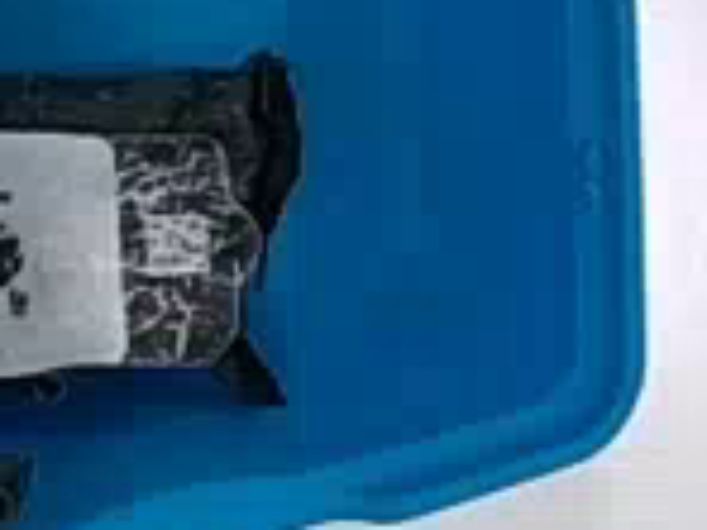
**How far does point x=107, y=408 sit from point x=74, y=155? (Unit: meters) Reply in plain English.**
Somewhere around 0.064 m.

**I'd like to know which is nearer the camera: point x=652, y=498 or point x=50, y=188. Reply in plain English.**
Point x=50, y=188, it seems.

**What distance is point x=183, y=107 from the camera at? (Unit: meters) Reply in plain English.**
It's 0.246 m away.

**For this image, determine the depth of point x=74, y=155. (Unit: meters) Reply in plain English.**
0.233 m.

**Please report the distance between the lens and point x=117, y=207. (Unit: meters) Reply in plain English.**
Close to 0.232 m.

